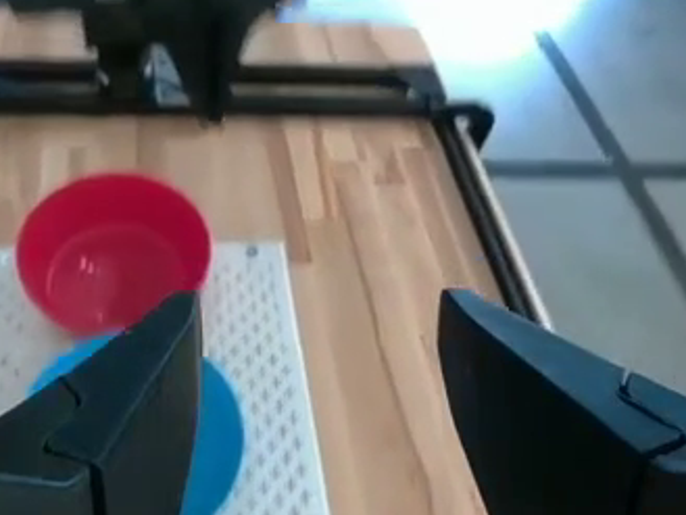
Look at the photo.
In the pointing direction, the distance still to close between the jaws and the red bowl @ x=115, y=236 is 33.6cm.
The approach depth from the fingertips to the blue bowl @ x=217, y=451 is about 20.6cm.
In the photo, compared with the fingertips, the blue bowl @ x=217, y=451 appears lower.
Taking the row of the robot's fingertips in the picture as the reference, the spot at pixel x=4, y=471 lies below it.
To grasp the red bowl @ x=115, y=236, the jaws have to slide left.
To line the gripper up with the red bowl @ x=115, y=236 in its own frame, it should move 12.0cm to the left and 12.5cm down.
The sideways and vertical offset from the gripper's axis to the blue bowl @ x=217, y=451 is 4.1cm to the left and 19.7cm down.
